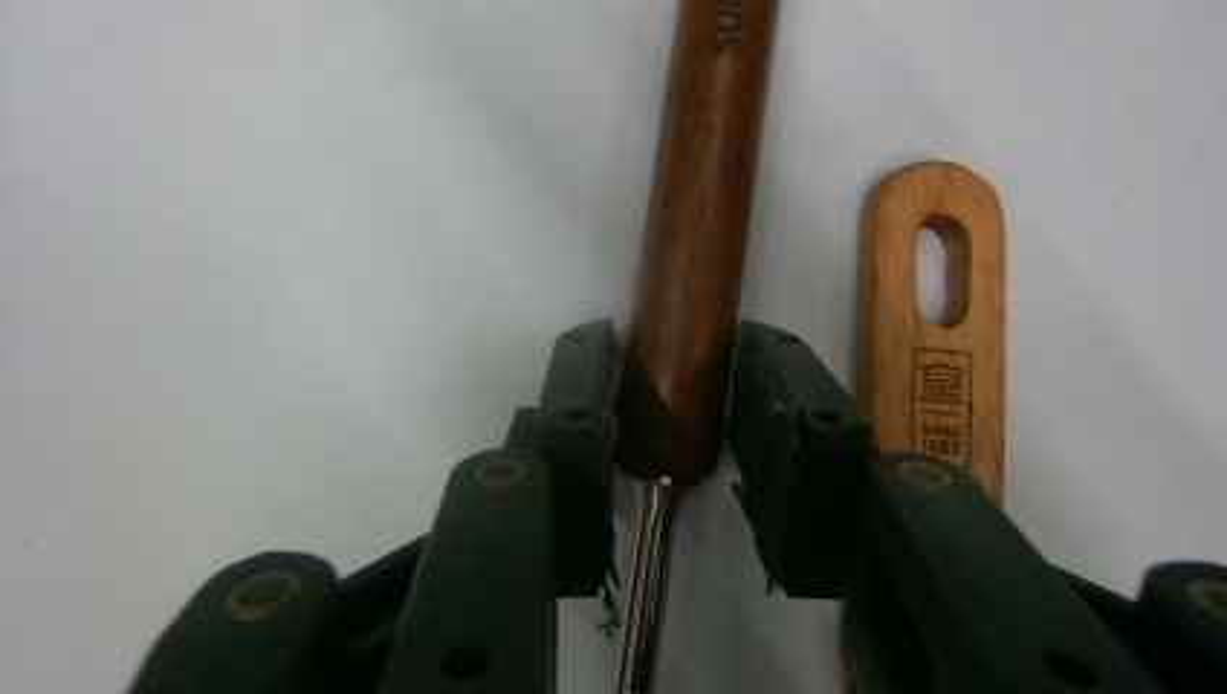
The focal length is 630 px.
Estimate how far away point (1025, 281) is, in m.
0.120
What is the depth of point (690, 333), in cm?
8.9
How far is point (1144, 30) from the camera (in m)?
0.125
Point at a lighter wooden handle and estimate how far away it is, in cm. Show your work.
Pixel: (930, 368)
Endpoints: (861, 330), (1003, 333)
Apparent span = √((1003 - 861)² + (333 - 330)²) = 142 px
Physical span ≈ 2.4 cm
Depth = focal length × physical span / apparent span = 630 × 2.4 / 142 = 10.6 cm
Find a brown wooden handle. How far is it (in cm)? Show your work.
Pixel: (684, 322)
Endpoints: (651, 231), (745, 243)
Apparent span = √((745 - 651)² + (243 - 231)²) = 95 px
Physical span ≈ 1.4 cm
Depth = focal length × physical span / apparent span = 630 × 1.4 / 95 = 9.3 cm
